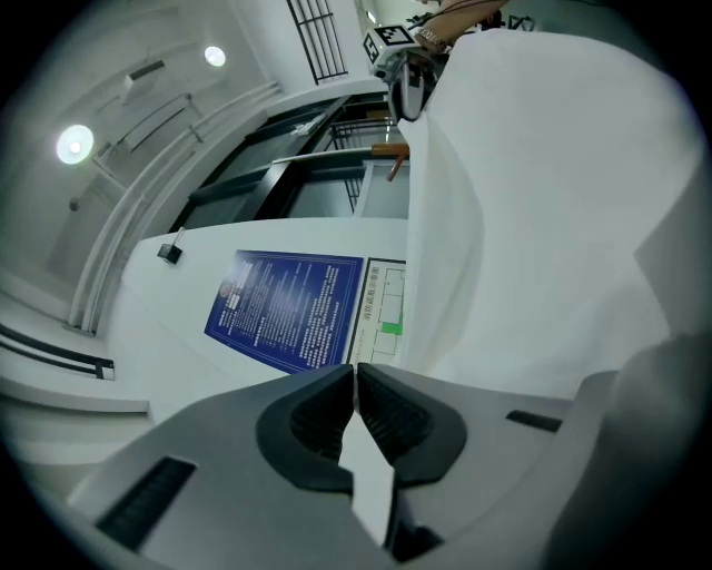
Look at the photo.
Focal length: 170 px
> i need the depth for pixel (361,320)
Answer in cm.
about 35.2cm
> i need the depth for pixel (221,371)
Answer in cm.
about 36.4cm
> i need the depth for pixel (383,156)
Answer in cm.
about 107.6cm
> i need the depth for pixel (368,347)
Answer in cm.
about 32.8cm
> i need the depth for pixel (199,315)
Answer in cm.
about 44.8cm
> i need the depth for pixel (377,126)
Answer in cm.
about 142.1cm
